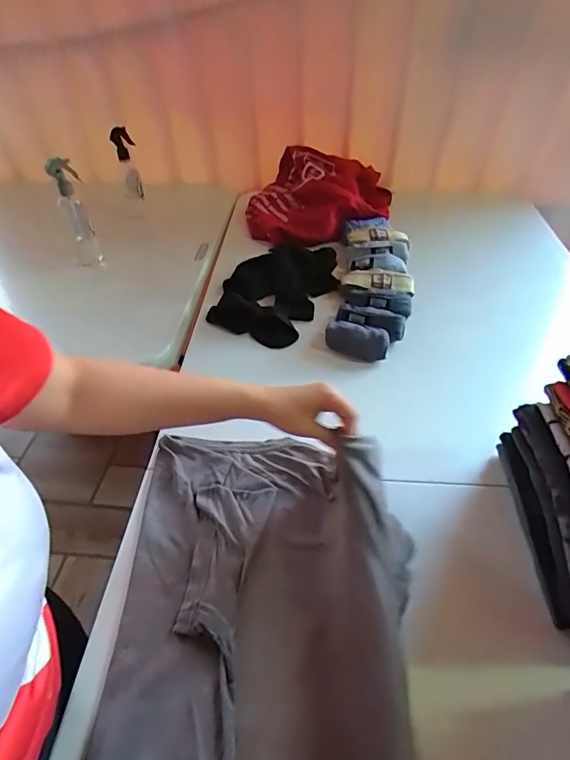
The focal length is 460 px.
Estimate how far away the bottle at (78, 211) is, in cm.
91.1
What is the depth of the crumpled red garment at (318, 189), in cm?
104.8
